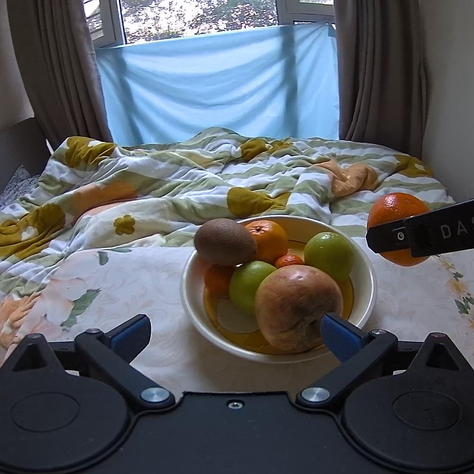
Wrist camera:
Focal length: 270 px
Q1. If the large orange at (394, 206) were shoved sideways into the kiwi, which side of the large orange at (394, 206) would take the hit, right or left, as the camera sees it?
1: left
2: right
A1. 1

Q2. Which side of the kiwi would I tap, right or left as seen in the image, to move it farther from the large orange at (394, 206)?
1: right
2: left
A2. 1

